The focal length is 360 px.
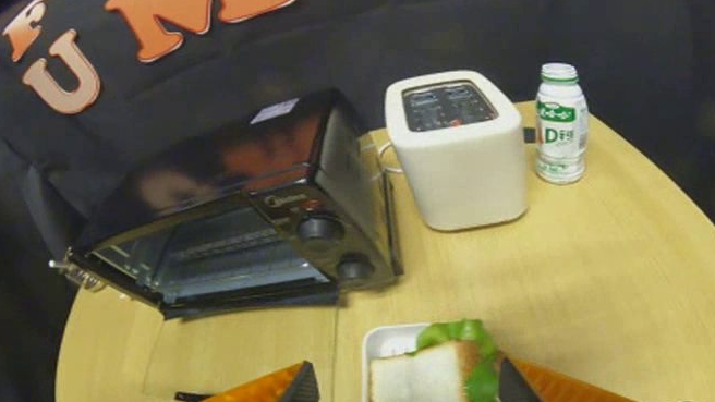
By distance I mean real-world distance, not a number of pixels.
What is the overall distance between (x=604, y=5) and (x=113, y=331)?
117.6 centimetres

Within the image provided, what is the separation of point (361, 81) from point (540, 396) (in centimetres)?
70.2

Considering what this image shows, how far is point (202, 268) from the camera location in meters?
0.456

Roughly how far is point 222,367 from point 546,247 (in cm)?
41.2

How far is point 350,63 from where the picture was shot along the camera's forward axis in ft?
2.193

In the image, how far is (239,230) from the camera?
0.459m

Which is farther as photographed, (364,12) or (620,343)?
(364,12)

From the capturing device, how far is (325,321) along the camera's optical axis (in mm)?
368

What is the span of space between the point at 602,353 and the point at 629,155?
0.354 m

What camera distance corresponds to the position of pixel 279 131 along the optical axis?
35.2 cm

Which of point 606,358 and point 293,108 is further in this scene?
point 293,108

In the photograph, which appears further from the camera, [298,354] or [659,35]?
[659,35]

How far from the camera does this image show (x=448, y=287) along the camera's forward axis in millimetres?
356

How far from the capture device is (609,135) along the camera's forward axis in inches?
18.13

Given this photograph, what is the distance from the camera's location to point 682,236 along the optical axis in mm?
299

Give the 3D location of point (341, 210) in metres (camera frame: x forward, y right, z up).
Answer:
(0.279, -0.013, -0.008)

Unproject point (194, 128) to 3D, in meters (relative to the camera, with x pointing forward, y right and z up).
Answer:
(0.788, -0.396, 0.211)

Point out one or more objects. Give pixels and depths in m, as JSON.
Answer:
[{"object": "black toaster oven", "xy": [276, 166], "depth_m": 0.293}, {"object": "white pop-up toaster", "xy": [462, 156], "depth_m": 0.326}, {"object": "small white tray", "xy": [380, 343], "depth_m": 0.292}, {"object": "small green-capped bottle", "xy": [560, 123], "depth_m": 0.358}, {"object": "round wooden table", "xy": [637, 285], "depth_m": 0.282}]
